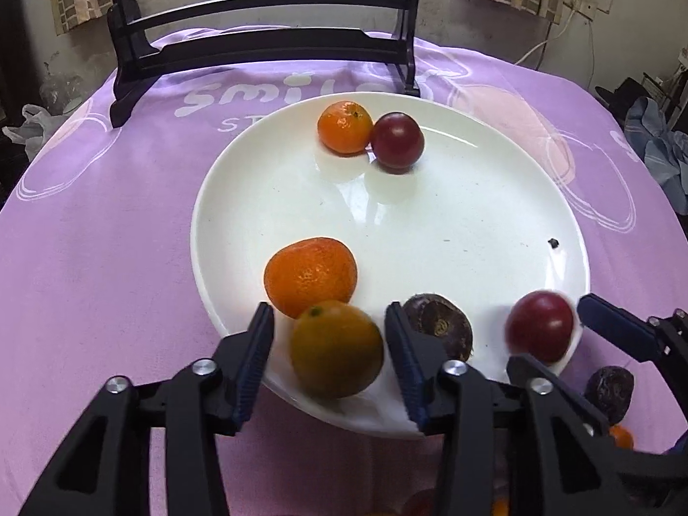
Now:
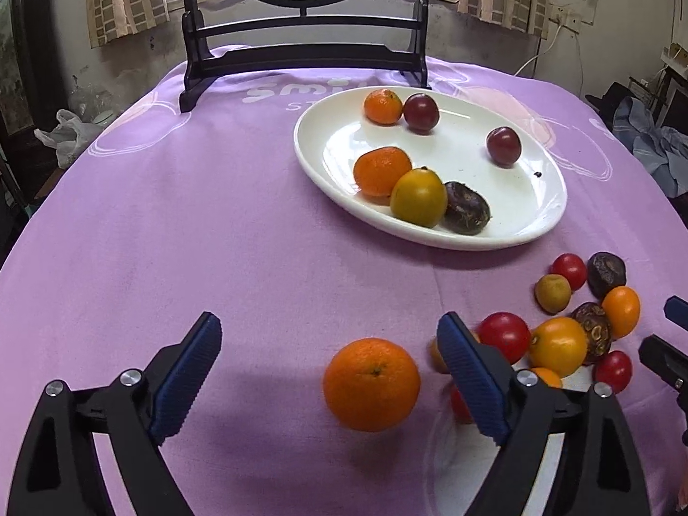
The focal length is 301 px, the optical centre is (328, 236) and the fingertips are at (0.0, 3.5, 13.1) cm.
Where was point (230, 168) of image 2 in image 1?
[134, 234]
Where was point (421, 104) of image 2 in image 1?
[398, 129]
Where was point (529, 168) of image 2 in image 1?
[542, 230]
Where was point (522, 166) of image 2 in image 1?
[532, 227]
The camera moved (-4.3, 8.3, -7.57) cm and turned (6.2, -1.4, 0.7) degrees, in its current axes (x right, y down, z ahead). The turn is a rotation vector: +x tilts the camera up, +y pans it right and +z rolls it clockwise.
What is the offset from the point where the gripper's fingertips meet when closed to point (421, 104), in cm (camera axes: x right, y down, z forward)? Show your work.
In image 1: (398, 129)
Lens distortion: too large to triangulate
Depth ≈ 28.0 cm
Right of the camera ≈ 9.7 cm
Down from the camera ≈ -13.7 cm
Offset = (right, down, depth) - fingertips = (9.7, -13.7, 28.0) - (0.0, 3.5, 13.1) = (9.7, -17.2, 14.9) cm
Between the fingers? no
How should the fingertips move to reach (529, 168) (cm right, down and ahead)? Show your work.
In image 1: (542, 230)
Lens distortion: too large to triangulate
Depth ≈ 25.5 cm
Right of the camera ≈ 20.8 cm
Down from the camera ≈ -7.1 cm
Offset = (right, down, depth) - fingertips = (20.8, -7.1, 25.5) - (0.0, 3.5, 13.1) = (20.8, -10.6, 12.4) cm
Between the fingers? no
